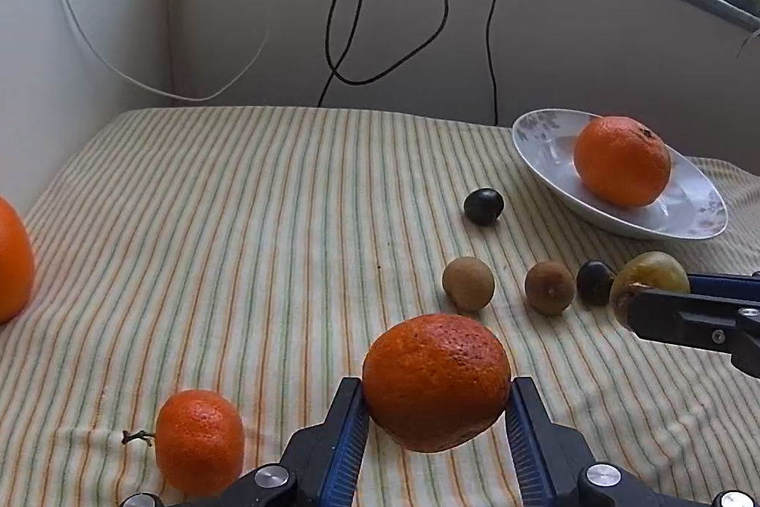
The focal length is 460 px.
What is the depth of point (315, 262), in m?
0.235
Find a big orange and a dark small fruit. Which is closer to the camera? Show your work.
Big orange: pixel (436, 374), depth ≈ 10.6 cm
Dark small fruit: pixel (596, 277), depth ≈ 23.7 cm
Compare the depths: 10.6 < 23.7
Answer: big orange
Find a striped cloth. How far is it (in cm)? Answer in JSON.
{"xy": [238, 253], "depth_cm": 22.6}
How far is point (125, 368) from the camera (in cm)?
16.2
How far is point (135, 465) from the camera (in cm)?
13.3
